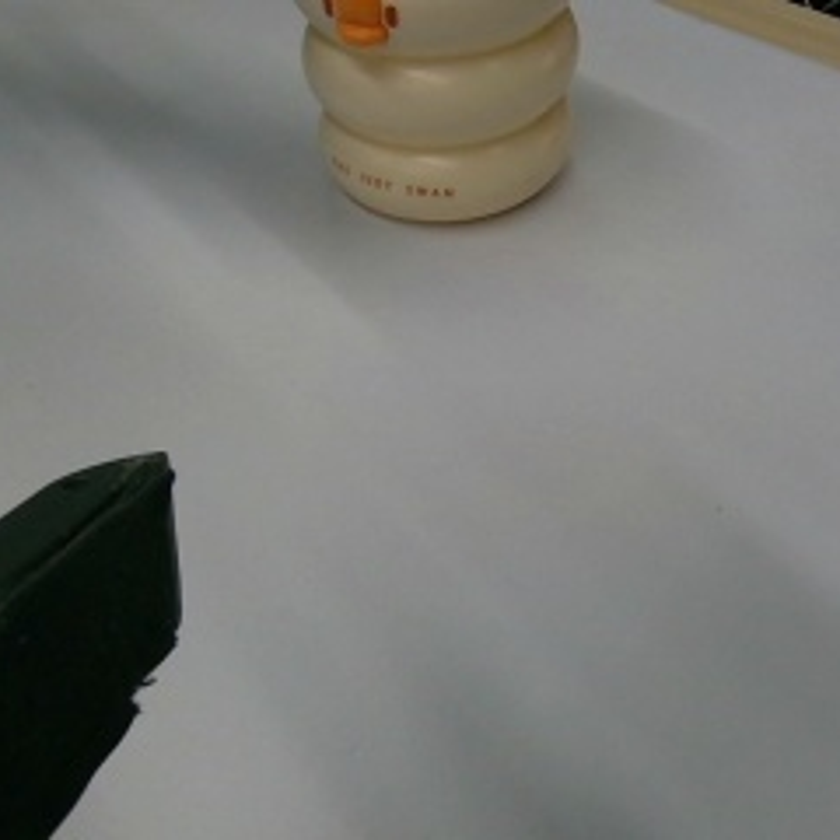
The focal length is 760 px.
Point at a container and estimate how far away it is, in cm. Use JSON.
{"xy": [442, 106], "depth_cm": 25.5}
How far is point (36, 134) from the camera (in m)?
0.361
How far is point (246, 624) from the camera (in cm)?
19.8
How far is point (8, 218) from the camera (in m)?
0.320
